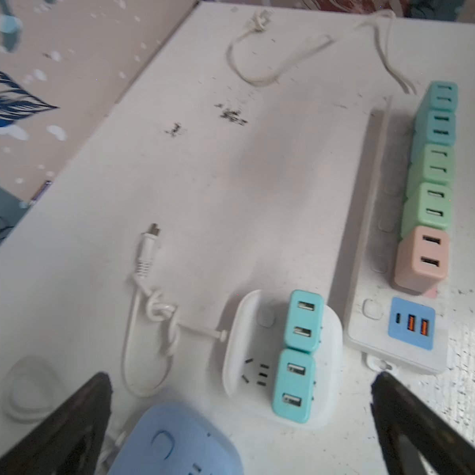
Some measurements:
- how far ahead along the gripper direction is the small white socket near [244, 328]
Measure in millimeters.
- about 122 mm
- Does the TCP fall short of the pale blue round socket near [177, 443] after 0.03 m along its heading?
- yes
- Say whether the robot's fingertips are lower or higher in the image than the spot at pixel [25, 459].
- higher
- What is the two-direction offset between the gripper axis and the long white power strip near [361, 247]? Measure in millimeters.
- 127 mm right / 48 mm down
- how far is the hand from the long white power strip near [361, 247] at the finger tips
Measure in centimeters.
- about 22.1 cm
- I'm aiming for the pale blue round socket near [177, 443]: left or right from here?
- left
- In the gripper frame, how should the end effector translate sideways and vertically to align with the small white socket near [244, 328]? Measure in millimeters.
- 6 mm right / 98 mm down
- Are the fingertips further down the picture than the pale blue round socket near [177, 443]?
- no
